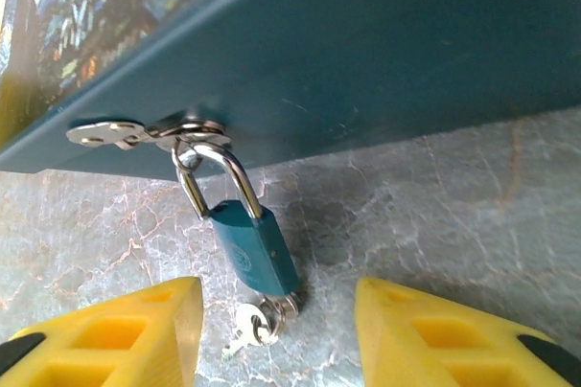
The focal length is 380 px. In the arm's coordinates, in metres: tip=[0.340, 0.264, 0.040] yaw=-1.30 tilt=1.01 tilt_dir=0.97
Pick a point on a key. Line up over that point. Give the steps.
Key: pixel (251, 323)
Going straight down, the gripper lands at: (335, 288)
Gap right in the image ≈ -0.029 m
Gap up in the image ≈ -0.013 m
Image right, in the arm's axes = (cos(yaw), sin(yaw)) = (cos(-1.30), sin(-1.30)) = (0.267, -0.964)
Image up, in the arm's axes = (-sin(yaw), cos(yaw)) = (0.964, 0.267)
Move = gap right × image right + gap up × image up = -0.029 × (0.267, -0.964) + (-0.013) × (0.964, 0.267) = (-0.020, 0.024) m
New position = tip + move = (0.340, 0.264) + (-0.020, 0.024) = (0.320, 0.288) m
Distance to move = √((-0.020)² + 0.024²) = 0.031 m
Lined up before the move (within 0.02 m)? 0.031 ≥ 0.02, so no
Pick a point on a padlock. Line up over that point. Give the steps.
Padlock: pixel (251, 252)
Going straight down, the gripper lands at: (335, 288)
Gap right in the image ≈ -0.011 m
Gap up in the image ≈ 0.010 m
Image right, in the arm's axes = (cos(yaw), sin(yaw)) = (cos(-1.30), sin(-1.30)) = (0.267, -0.964)
Image up, in the arm's axes = (-sin(yaw), cos(yaw)) = (0.964, 0.267)
Move = gap right × image right + gap up × image up = -0.011 × (0.267, -0.964) + 0.010 × (0.964, 0.267) = (0.007, 0.013) m
New position = tip + move = (0.340, 0.264) + (0.007, 0.013) = (0.347, 0.277) m
Distance to move = √(0.007² + 0.013²) = 0.015 m
Lined up before the move (within 0.02 m)? 0.015 < 0.02, so yes
